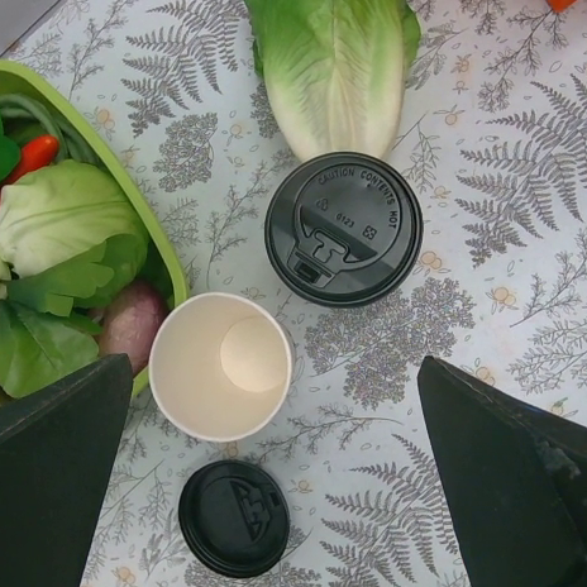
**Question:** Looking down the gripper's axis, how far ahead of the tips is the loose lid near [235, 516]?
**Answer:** Approximately 4.3 centimeters

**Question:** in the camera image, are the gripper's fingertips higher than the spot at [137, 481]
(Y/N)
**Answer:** Y

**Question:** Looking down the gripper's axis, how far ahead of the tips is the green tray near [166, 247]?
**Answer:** Approximately 16.2 centimeters

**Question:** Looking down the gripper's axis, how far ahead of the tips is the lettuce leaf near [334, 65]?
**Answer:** Approximately 23.2 centimeters

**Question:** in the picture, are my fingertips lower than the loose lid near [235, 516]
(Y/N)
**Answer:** N

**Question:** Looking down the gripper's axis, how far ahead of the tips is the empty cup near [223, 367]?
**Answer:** Approximately 13.8 centimeters

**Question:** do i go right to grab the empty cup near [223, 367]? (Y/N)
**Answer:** N

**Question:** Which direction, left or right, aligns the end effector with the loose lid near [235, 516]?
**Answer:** Left

